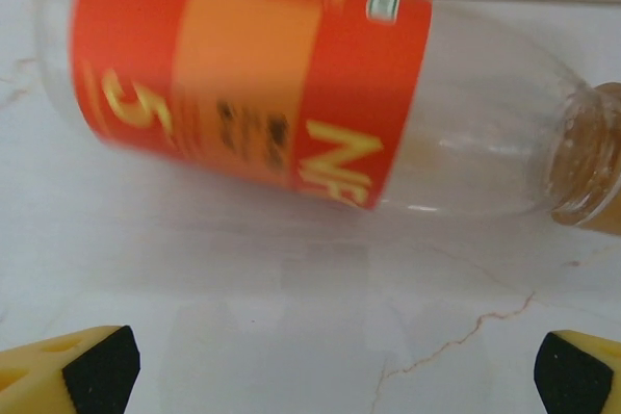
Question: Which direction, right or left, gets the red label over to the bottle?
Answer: right

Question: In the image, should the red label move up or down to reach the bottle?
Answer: down

